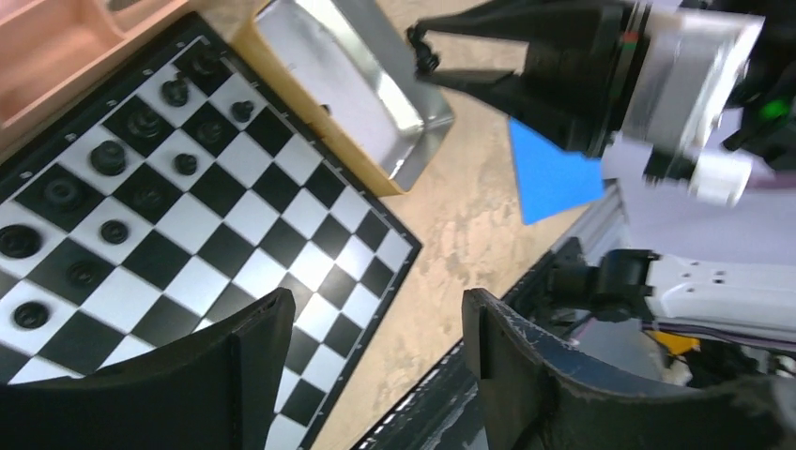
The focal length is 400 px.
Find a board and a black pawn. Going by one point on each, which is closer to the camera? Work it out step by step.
Board: pixel (183, 205), depth ≈ 27.9 cm
Black pawn: pixel (21, 238), depth ≈ 22.2 cm
Compare the depths: 22.2 < 27.9
Closer to the camera: black pawn
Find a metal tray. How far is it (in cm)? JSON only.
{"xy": [332, 37], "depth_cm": 37.5}
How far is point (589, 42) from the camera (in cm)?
19.1
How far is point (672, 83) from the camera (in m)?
0.15
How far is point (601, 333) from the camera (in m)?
0.69
